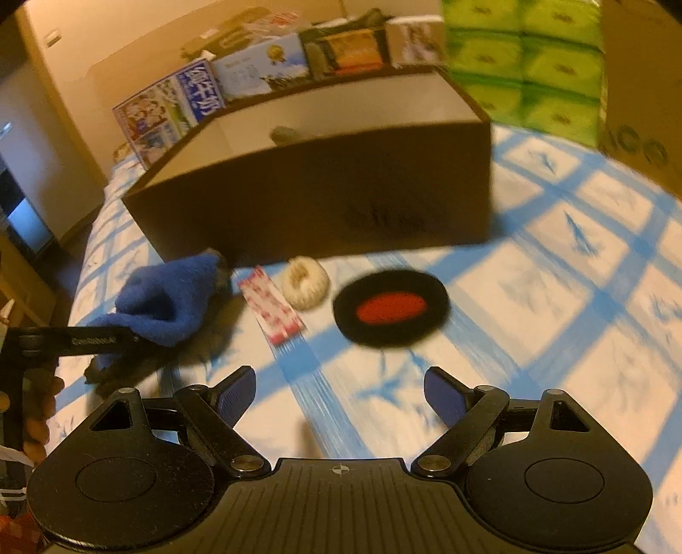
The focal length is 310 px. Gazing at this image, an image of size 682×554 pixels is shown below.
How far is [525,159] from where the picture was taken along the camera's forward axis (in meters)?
0.342

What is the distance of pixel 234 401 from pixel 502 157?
41.4 cm

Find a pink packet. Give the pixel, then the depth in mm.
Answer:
(273, 311), 265 mm

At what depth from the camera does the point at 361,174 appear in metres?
0.226

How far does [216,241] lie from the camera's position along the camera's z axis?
0.960ft

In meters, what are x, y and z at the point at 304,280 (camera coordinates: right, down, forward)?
(-0.032, -0.012, 0.279)

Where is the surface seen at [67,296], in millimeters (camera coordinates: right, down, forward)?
(-1880, 15, 1589)

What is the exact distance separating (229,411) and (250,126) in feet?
1.487

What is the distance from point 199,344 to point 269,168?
164 millimetres

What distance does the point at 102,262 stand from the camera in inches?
17.28

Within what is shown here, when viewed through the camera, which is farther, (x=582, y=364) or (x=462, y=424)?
(x=582, y=364)

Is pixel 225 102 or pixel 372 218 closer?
pixel 372 218

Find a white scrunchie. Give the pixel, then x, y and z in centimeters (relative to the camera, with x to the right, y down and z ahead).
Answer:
(306, 283), at (-3.0, -0.9, 27.3)

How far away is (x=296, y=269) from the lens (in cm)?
28.0

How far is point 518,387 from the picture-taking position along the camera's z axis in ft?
0.585

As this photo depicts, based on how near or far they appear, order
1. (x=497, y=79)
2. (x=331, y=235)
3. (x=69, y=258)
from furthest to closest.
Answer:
1. (x=69, y=258)
2. (x=497, y=79)
3. (x=331, y=235)

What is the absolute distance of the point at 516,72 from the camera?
347mm

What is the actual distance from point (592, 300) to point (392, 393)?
0.179 m

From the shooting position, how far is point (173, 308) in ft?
0.788
